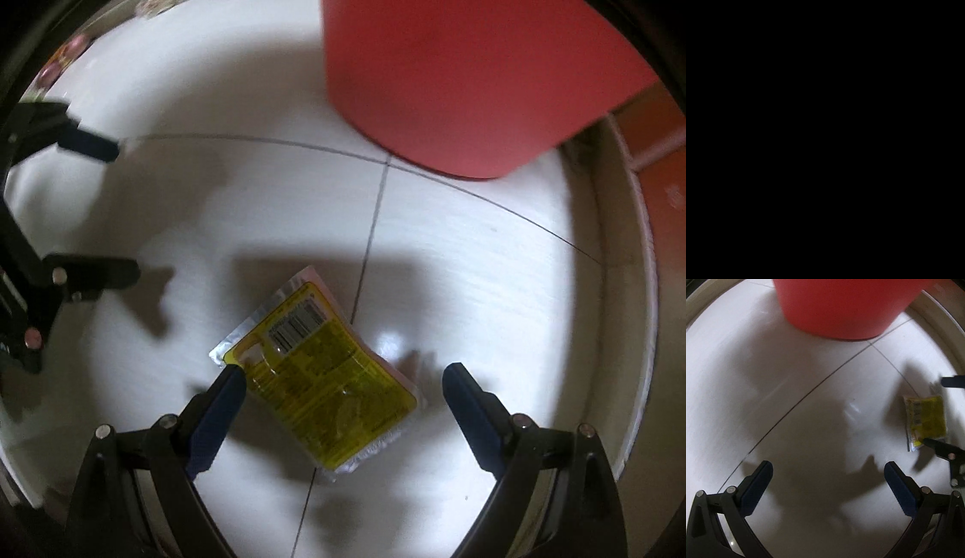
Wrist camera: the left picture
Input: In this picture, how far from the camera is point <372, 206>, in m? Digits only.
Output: 0.141
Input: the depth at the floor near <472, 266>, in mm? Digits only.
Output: 139
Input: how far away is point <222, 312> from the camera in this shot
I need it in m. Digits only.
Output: 0.128
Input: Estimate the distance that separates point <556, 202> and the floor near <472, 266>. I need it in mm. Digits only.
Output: 114
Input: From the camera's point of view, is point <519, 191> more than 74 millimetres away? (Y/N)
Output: Y
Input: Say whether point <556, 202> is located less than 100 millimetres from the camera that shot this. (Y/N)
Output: N
